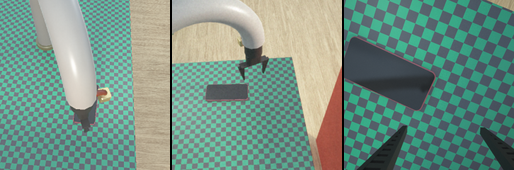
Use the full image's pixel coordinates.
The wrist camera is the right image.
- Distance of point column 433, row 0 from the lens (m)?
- 0.189 meters.
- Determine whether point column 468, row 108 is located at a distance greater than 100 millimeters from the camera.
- Yep.
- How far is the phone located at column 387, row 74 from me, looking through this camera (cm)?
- 20.1 centimeters.
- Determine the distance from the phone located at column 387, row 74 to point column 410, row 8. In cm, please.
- 11.6 centimeters.
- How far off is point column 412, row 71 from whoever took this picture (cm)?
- 19.8 centimeters.
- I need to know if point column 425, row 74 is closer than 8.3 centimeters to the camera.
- Nope.
